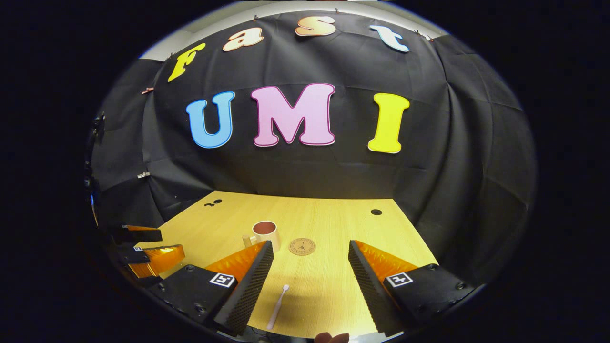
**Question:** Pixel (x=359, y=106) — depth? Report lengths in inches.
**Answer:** 21.3 in.

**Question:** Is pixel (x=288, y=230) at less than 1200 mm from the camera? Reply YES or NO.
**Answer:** YES

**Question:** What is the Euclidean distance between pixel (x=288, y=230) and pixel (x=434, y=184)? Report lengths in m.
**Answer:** The distance is about 0.827 m.

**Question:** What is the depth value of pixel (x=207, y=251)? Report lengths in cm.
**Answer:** Pixel (x=207, y=251) sits about 37.7 cm away.

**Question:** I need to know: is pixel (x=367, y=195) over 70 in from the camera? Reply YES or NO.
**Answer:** NO

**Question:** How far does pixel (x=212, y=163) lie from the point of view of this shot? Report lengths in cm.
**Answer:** The depth is 73.9 cm.

